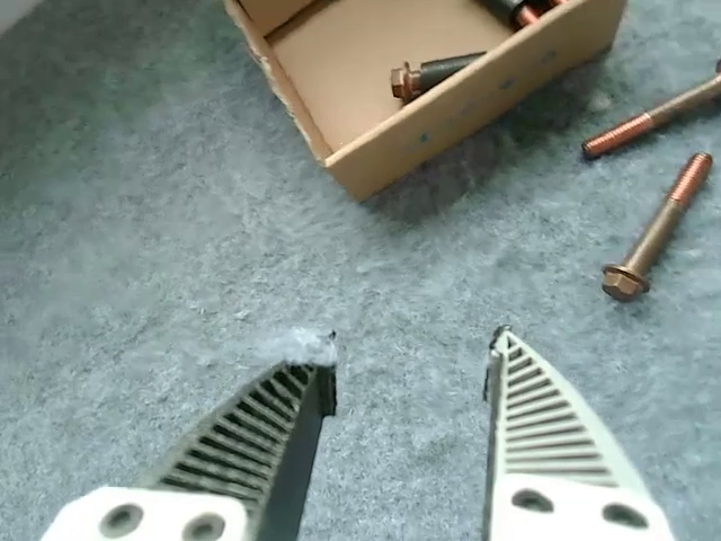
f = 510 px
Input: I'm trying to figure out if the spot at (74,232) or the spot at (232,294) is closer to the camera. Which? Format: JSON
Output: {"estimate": "spot at (232,294)"}
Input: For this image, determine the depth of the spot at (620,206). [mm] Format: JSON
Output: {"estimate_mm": 234}
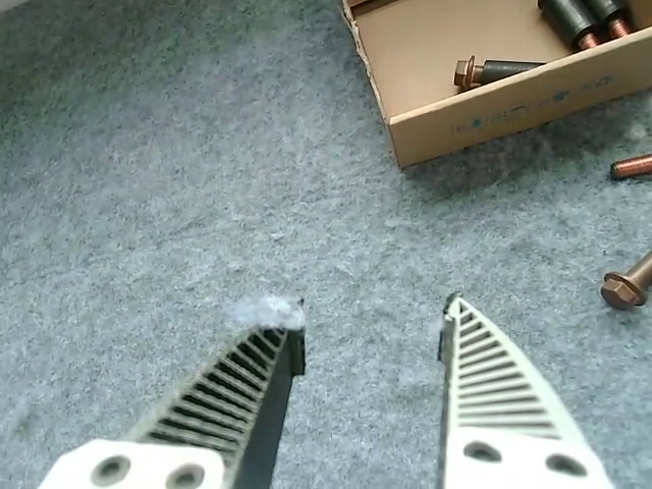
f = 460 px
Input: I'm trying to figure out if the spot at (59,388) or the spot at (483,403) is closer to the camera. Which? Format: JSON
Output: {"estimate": "spot at (483,403)"}
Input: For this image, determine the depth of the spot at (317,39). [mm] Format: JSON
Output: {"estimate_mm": 332}
